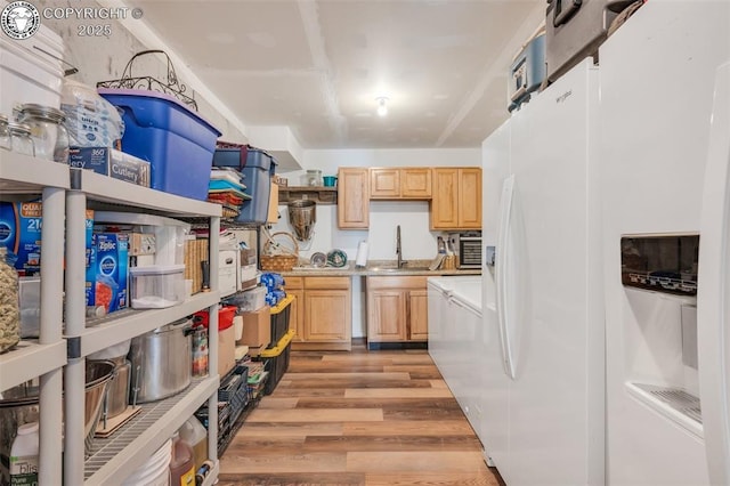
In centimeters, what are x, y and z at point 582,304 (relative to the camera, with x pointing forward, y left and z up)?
(103, -61, -17)

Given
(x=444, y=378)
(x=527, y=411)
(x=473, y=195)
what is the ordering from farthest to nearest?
(x=473, y=195)
(x=444, y=378)
(x=527, y=411)

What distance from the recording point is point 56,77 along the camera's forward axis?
107 cm

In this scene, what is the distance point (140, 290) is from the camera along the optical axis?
49.9 inches

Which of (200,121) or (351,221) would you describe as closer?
(200,121)

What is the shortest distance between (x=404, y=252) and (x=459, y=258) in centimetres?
68

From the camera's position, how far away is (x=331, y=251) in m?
4.62

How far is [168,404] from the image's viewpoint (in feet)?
4.45

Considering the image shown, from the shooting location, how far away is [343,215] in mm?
4402

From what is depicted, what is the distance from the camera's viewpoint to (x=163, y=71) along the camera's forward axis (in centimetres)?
230

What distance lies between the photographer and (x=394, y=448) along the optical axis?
2.09 metres

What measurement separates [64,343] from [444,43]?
2.36 metres

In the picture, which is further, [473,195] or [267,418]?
[473,195]

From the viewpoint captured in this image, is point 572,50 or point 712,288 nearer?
point 712,288

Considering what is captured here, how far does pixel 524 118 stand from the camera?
140 cm

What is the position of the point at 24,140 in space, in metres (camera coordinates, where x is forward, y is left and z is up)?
(0.82, 0.76, 0.23)

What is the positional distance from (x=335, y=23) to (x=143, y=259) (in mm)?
1600

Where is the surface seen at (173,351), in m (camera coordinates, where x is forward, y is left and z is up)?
(1.41, 0.74, -0.42)

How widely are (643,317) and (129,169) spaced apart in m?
1.46

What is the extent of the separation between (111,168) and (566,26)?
1508 millimetres

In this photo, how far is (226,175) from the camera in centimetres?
201

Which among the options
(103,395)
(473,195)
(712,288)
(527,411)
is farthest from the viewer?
(473,195)

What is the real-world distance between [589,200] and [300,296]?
337 cm
